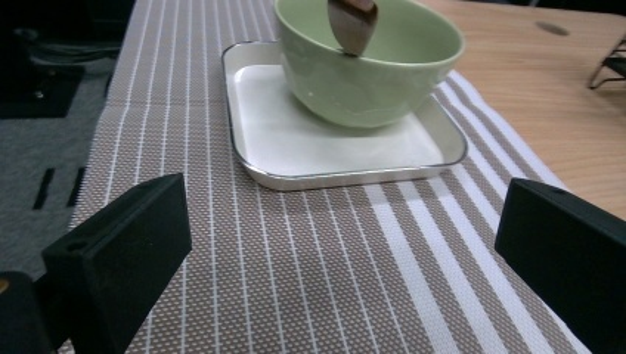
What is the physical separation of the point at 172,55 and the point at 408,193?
0.717ft

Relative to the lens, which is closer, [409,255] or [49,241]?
[409,255]

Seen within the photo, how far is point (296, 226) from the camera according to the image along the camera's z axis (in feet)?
0.556

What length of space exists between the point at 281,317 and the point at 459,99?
0.244 meters

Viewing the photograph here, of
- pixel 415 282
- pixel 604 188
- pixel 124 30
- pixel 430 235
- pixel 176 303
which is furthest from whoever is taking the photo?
pixel 124 30

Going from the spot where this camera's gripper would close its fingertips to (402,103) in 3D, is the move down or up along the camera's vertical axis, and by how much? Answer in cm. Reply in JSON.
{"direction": "up", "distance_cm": 5.2}

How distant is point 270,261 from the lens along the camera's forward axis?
154 millimetres

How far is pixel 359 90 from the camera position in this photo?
178mm

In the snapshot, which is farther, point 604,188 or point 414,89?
point 604,188

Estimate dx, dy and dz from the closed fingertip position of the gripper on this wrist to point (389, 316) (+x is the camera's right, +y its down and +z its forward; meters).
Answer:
(0.025, 0.055, 0.031)

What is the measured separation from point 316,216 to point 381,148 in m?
0.075

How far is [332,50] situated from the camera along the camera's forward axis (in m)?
0.161

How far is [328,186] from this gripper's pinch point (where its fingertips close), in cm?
7.5

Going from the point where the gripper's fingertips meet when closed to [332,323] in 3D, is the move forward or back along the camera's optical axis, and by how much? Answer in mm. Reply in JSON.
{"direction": "forward", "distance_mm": 25}

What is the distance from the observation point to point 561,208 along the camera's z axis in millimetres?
71

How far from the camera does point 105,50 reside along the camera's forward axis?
127.0 centimetres

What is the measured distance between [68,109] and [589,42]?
137.1cm

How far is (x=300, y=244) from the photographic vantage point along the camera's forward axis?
16.3 centimetres

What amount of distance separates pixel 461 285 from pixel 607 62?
1.080 feet

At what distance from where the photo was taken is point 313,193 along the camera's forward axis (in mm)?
186

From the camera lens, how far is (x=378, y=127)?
23.3 centimetres

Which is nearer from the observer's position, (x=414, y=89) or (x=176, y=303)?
(x=176, y=303)

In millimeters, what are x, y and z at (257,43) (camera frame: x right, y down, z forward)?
(-45, -108, 257)

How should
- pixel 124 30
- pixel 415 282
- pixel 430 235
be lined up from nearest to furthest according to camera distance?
pixel 415 282 → pixel 430 235 → pixel 124 30

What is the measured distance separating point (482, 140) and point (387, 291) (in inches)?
6.20

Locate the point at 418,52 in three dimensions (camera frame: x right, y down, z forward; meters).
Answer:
(0.079, -0.093, 0.238)

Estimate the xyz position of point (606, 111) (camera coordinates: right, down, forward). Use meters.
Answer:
(0.290, -0.066, 0.315)
